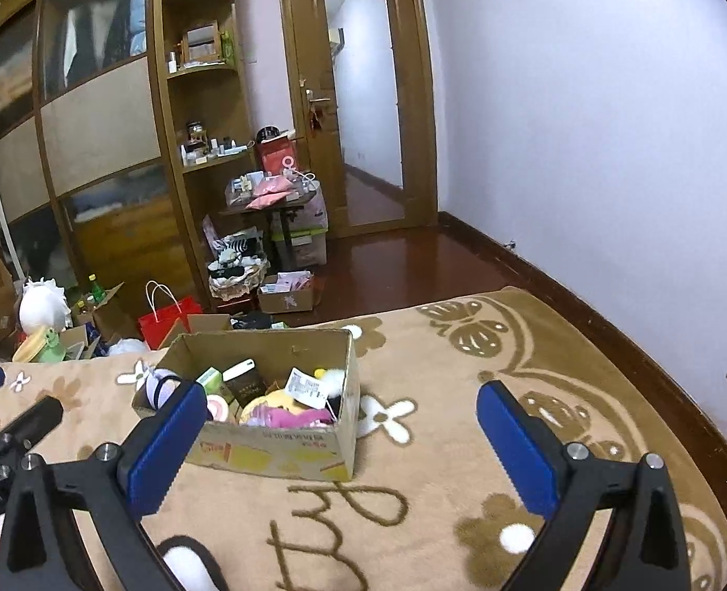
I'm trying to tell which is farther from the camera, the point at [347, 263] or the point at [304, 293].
point at [347, 263]

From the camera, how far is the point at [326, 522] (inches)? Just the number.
10.2

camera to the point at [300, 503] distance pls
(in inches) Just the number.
11.0

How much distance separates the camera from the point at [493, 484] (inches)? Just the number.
10.8

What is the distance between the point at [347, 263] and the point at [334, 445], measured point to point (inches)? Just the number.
60.6

